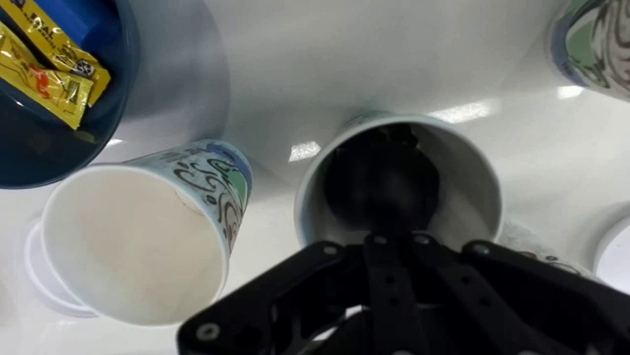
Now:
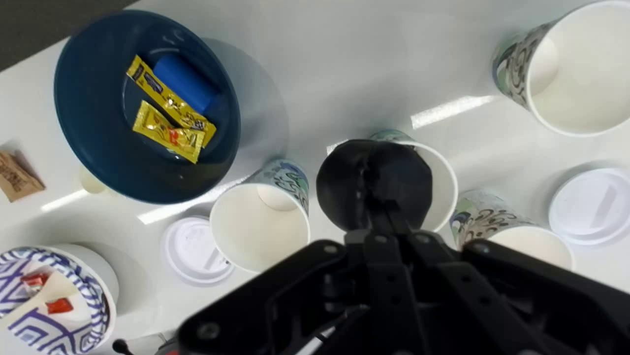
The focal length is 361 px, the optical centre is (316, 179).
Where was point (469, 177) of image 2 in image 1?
hidden
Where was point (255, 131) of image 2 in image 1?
[177, 92]
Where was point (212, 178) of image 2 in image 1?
[86, 155]
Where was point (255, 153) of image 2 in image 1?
[173, 125]
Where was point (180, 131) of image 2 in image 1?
[51, 74]
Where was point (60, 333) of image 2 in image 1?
out of view
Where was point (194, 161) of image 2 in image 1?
[73, 126]
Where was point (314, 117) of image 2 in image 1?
[270, 80]
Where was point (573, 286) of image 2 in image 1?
on the gripper
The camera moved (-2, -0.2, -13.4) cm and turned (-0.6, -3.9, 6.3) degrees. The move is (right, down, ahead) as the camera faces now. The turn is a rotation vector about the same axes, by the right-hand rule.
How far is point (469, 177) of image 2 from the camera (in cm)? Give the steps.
In image 1: hidden, so can't triangulate
Depth by eye: about 39.2 cm
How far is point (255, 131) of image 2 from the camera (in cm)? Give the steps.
In image 1: (177, 92)
Lens distortion: small
With the camera's turn undone = (177, 92) rotated by (0.6, 3.9, -6.3) degrees = (196, 104)
Disparity in x = 196 - 255 = -59 px
Pixels from centre = 196 - 316 = -120 px
Depth = (focal length * move right - pixels from centre * move ahead) / disparity = (361 * (-2) - (-120) * (-13.4)) / (-59) = (-722 - 1608) / (-59) = -2330 / (-59) = 39.5 cm
